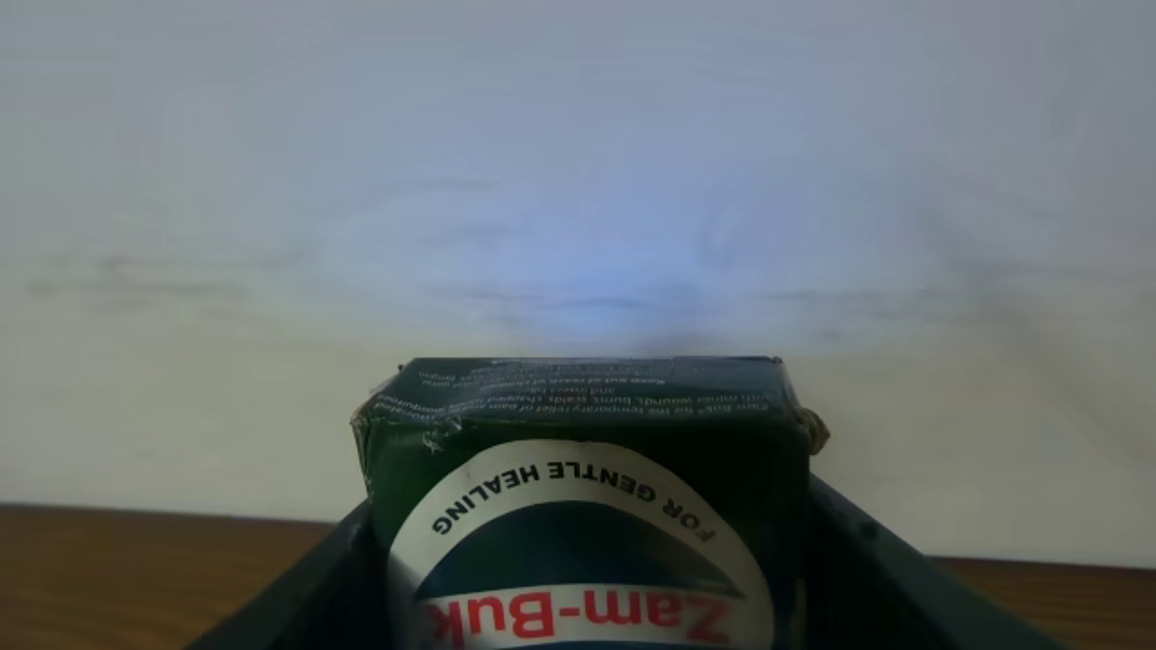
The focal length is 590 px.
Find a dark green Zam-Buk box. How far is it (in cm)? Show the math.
Pixel: (587, 481)
Endpoints: (371, 502), (806, 502)
Apparent span = 806 - 371 = 435 px
Real span ≈ 5.7 cm
Distance = focal length * real span / apparent span = 590 * 5.7 / 435 = 7.7 cm
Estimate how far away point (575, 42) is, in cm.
15.4
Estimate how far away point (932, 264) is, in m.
0.183
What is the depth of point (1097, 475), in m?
0.233
